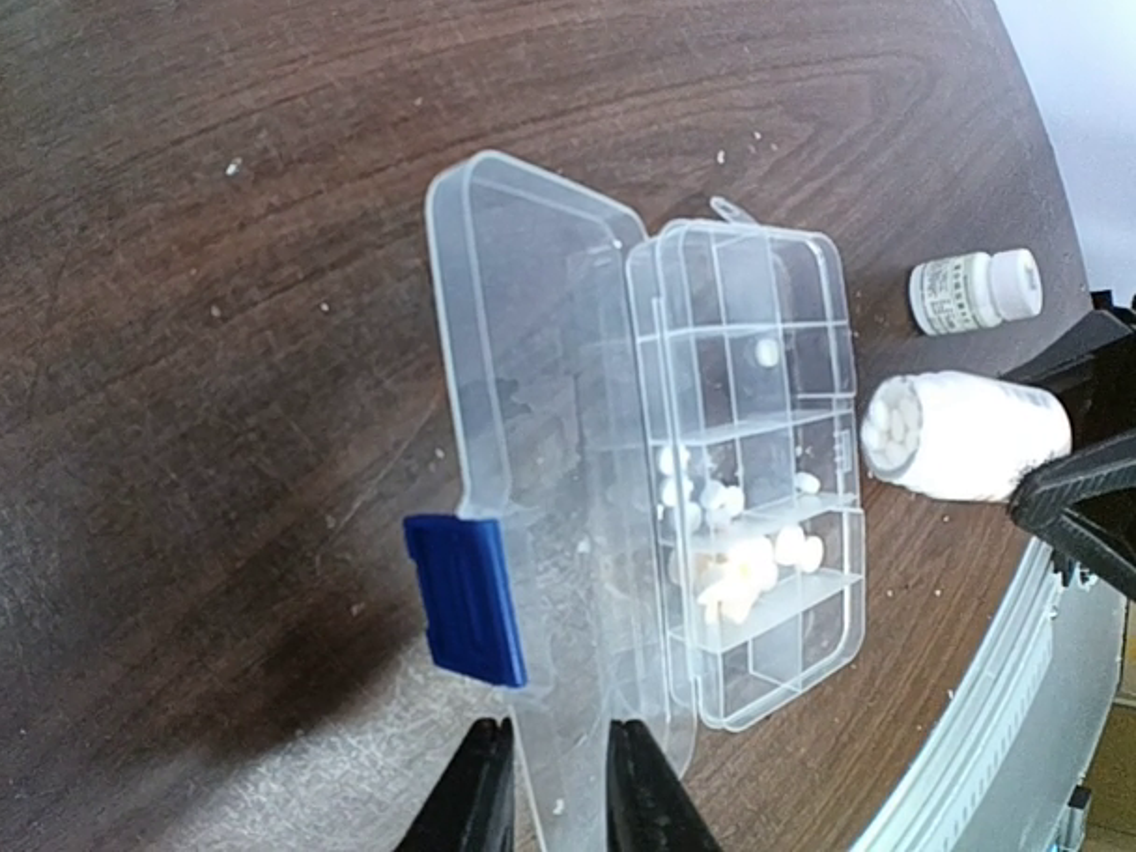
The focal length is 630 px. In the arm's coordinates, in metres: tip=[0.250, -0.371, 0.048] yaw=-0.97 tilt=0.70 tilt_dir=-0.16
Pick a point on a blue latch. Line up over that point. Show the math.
Blue latch: pixel (456, 553)
Spot straight below the gripper: (468, 677)
Error right in the image ≈ -0.017 m
Error up in the image ≈ 0.034 m
Image right, in the arm's axes = (cos(yaw), sin(yaw)) = (cos(-0.97), sin(-0.97)) = (0.565, -0.825)
Image up, in the arm's axes = (-sin(yaw), cos(yaw)) = (0.825, 0.565)
Move = error right · image right + error up · image up = -0.017 · (0.565, -0.825) + 0.034 · (0.825, 0.565) = (0.018, 0.033) m
New position = tip + move = (0.250, -0.371) + (0.018, 0.033) = (0.268, -0.338) m
Distance to move = √(0.018² + 0.033²) = 0.038 m
Already lined up (within 0.02 m)? 0.038 ≥ 0.02, so no
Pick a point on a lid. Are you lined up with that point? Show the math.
Lid: pixel (1017, 292)
Spot straight below the gripper: (468, 677)
Error right in the image ≈ 0.184 m
Error up in the image ≈ 0.106 m
Image right, in the arm's axes = (cos(yaw), sin(yaw)) = (cos(-0.97), sin(-0.97)) = (0.565, -0.825)
Image up, in the arm's axes = (-sin(yaw), cos(yaw)) = (0.825, 0.565)
Move = error right · image right + error up · image up = 0.184 · (0.565, -0.825) + 0.106 · (0.825, 0.565) = (0.191, -0.092) m
New position = tip + move = (0.250, -0.371) + (0.191, -0.092) = (0.441, -0.463) m
Distance to move = √(0.191² + (-0.092)²) = 0.212 m
Lined up (within 0.02 m)? 0.212 ≥ 0.02, so no
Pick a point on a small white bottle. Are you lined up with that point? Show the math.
Small white bottle: pixel (979, 290)
Spot straight below the gripper: (468, 677)
Error right in the image ≈ 0.180 m
Error up in the image ≈ 0.108 m
Image right, in the arm's axes = (cos(yaw), sin(yaw)) = (cos(-0.97), sin(-0.97)) = (0.565, -0.825)
Image up, in the arm's axes = (-sin(yaw), cos(yaw)) = (0.825, 0.565)
Move = error right · image right + error up · image up = 0.180 · (0.565, -0.825) + 0.108 · (0.825, 0.565) = (0.191, -0.087) m
New position = tip + move = (0.250, -0.371) + (0.191, -0.087) = (0.441, -0.458) m
Distance to move = √(0.191² + (-0.087)²) = 0.210 m
Lined up (within 0.02 m)? 0.210 ≥ 0.02, so no
